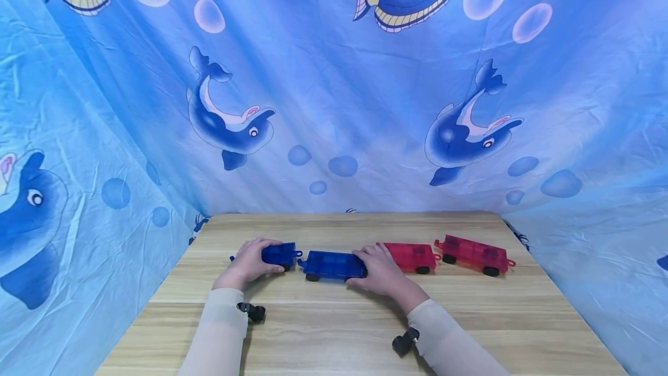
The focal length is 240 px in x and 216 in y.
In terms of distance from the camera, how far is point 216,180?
774 millimetres

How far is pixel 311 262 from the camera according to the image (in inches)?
25.08

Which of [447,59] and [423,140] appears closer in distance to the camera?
[447,59]

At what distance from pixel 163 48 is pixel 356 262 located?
69.4 centimetres

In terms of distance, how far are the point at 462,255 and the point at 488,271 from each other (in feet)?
0.22

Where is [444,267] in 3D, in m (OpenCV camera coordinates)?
(0.279, 0.235, 0.643)

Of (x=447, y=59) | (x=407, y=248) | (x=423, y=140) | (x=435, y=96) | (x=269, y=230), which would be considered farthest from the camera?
(x=269, y=230)

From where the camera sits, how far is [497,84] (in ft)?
1.68

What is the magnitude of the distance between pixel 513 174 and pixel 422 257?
36.2 centimetres

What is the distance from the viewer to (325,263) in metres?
0.63

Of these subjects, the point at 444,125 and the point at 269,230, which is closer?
the point at 444,125

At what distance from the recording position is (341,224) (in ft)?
2.70

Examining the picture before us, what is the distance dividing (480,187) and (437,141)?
0.23 metres

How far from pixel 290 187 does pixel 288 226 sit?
0.482 ft

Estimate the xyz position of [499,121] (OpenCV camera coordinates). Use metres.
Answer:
(0.383, -0.175, 0.579)

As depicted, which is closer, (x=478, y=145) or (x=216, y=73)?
(x=216, y=73)

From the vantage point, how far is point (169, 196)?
2.274 feet

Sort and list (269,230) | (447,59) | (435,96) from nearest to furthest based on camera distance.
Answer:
(447,59) < (435,96) < (269,230)

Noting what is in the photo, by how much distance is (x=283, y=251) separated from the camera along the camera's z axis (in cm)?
67.2

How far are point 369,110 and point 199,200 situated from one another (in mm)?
649

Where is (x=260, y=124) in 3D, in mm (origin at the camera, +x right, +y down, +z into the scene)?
(-211, -185, 643)

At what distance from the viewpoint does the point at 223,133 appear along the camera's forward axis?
0.66 meters

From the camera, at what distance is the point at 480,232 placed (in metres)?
0.75
